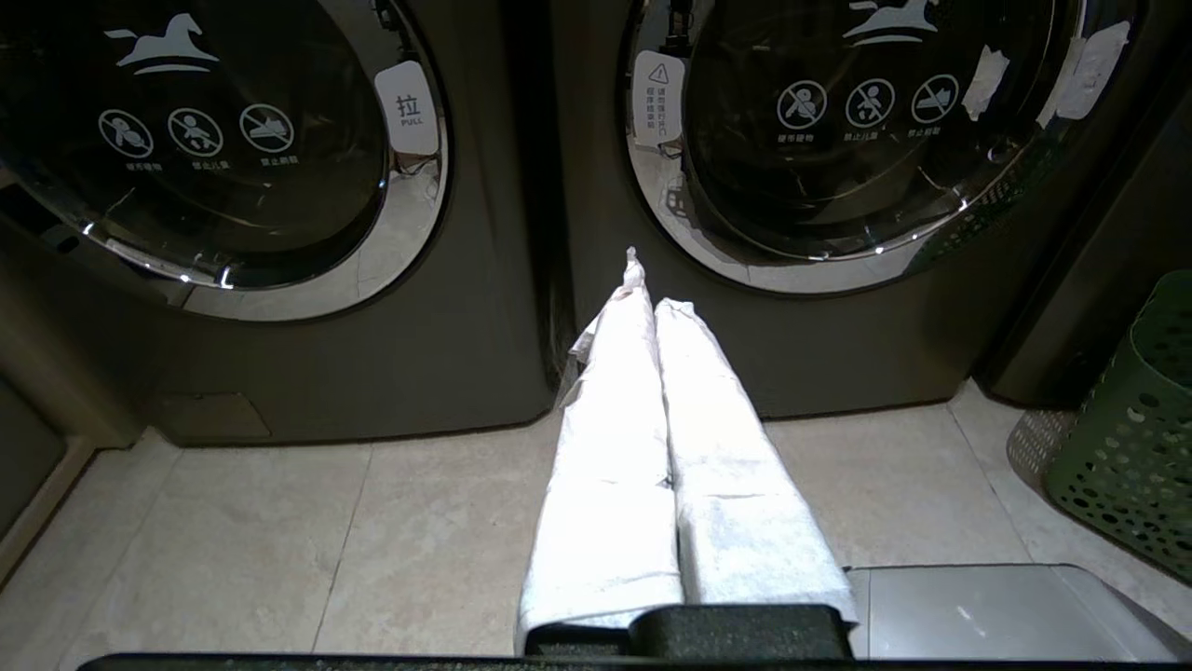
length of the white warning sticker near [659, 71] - 96 mm
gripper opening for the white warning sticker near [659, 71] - 51 mm
